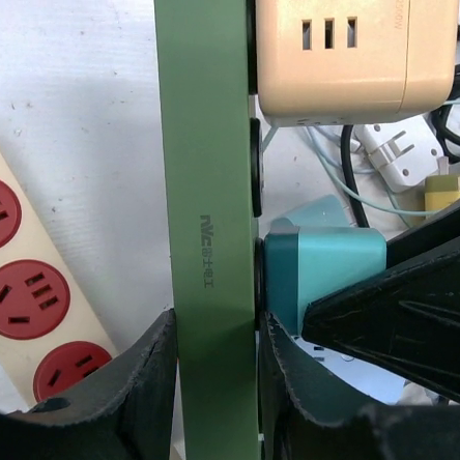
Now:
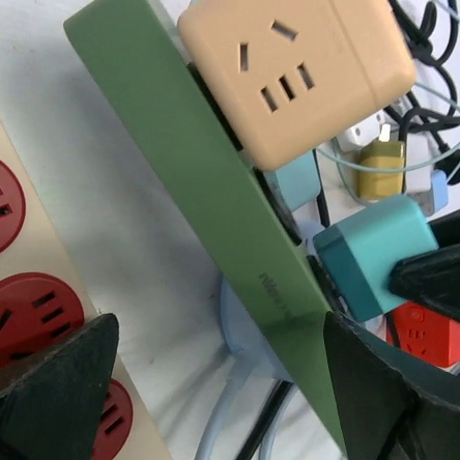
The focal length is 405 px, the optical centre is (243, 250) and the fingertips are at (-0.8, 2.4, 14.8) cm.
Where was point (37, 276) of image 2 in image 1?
[78, 343]
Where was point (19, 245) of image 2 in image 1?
[65, 323]
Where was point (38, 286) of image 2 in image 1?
[79, 351]
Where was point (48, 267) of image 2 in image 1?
[86, 337]
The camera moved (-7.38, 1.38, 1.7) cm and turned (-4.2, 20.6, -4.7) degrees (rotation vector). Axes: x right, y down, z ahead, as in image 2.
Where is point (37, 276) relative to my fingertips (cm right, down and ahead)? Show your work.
In image 1: (78, 343)
Lens distortion: small
With the camera's turn undone = (78, 343) rotated by (4.2, -20.6, 4.7) degrees = (-135, 308)
Disparity in x = -135 - 37 = -172 px
Pixels from centre = -135 - 243 = -378 px
Depth = (focal length * move right - pixels from centre * move ahead) / disparity = (405 * (-7.38) - (-378) * 1.7) / (-172) = (-2988.9 - (-642.6)) / (-172) = -2346.3 / (-172) = 13.6 cm
Right of the camera = (x - centre x) * depth / focal length = (37 - 243) * 13.6 / 405 = -6.9 cm
Down from the camera = (y - centre y) * depth / focal length = (276 - 250) * 13.6 / 405 = 0.9 cm
Offset = (right, down, depth) - fingertips = (-6.9, 0.9, 13.6) - (-0.8, 2.4, 14.8) = (-6.1, -1.5, -1.2) cm
Would the fingertips close on that exact spot? no
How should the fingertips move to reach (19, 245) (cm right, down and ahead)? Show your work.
In image 1: (65, 323)
Lens distortion: small
With the camera's turn undone = (65, 323) rotated by (4.2, -20.6, 4.7) degrees = (-155, 283)
Disparity in x = -155 - 19 = -174 px
Pixels from centre = -155 - 243 = -398 px
Depth = (focal length * move right - pixels from centre * move ahead) / disparity = (405 * (-7.38) - (-398) * 1.7) / (-174) = (-2988.9 - (-676.6)) / (-174) = -2312.3 / (-174) = 13.3 cm
Right of the camera = (x - centre x) * depth / focal length = (19 - 243) * 13.3 / 405 = -7.4 cm
Down from the camera = (y - centre y) * depth / focal length = (245 - 250) * 13.3 / 405 = -0.2 cm
Offset = (right, down, depth) - fingertips = (-7.4, -0.2, 13.3) - (-0.8, 2.4, 14.8) = (-6.6, -2.6, -1.5) cm
Would the fingertips close on that exact spot? no
